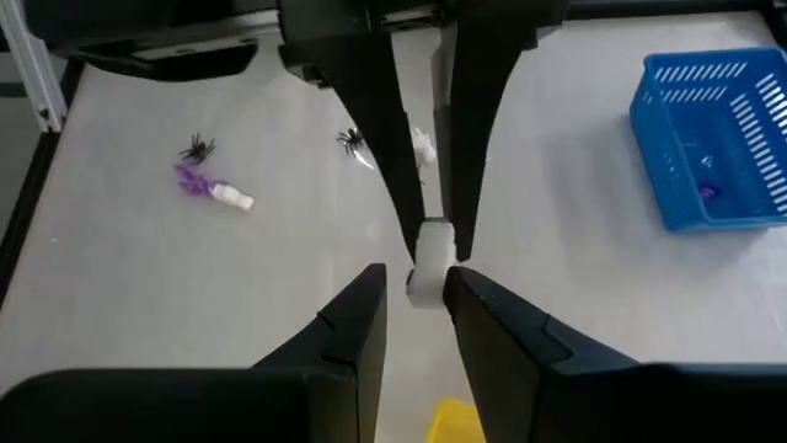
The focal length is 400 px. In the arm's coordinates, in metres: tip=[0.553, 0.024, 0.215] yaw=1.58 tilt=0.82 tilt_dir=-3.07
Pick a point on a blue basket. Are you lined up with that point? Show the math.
Blue basket: pixel (719, 137)
Going straight down, the gripper lands at: (430, 288)
Gap right in the picture ≈ 0.272 m
Gap up in the picture ≈ 0.194 m
Picture right, in the arm's axes = (cos(yaw), sin(yaw)) = (cos(1.58), sin(1.58)) = (-0.009, 1.000)
Picture up, in the arm's axes = (-sin(yaw), cos(yaw)) = (-1.000, -0.009)
Move = gap right * picture right + gap up * picture up = 0.272 * (-0.009, 1.000) + 0.194 * (-1.000, -0.009) = (-0.196, 0.270) m
Goal = tip + move = (0.553, 0.024) + (-0.196, 0.270) = (0.357, 0.294) m
Length of the move = sqrt((-0.196)^2 + 0.270^2) = 0.334 m
Lined up (within 0.02 m)? 0.334 >= 0.02, so no
